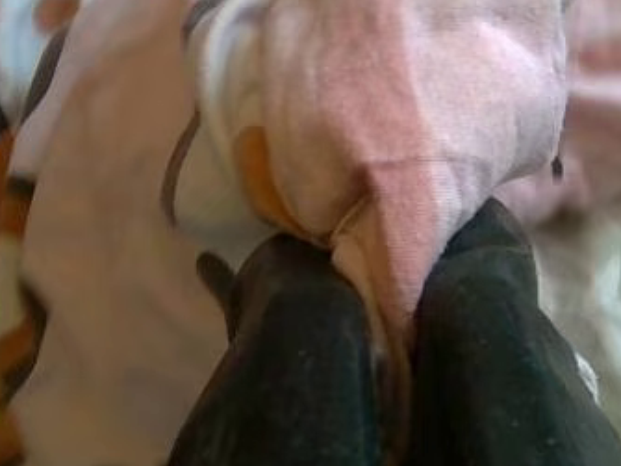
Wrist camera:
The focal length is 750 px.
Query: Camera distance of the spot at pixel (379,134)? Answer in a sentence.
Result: The spot at pixel (379,134) sits 2.9in from the camera.
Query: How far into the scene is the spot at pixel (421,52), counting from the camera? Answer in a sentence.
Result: The spot at pixel (421,52) appears at a camera distance of 3.1in.
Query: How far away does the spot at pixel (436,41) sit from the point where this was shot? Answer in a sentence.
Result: The range from the camera to the spot at pixel (436,41) is 3.1in.
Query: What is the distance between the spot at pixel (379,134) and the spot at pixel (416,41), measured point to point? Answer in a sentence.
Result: The distance separating the spot at pixel (379,134) and the spot at pixel (416,41) is roughly 0.5in.
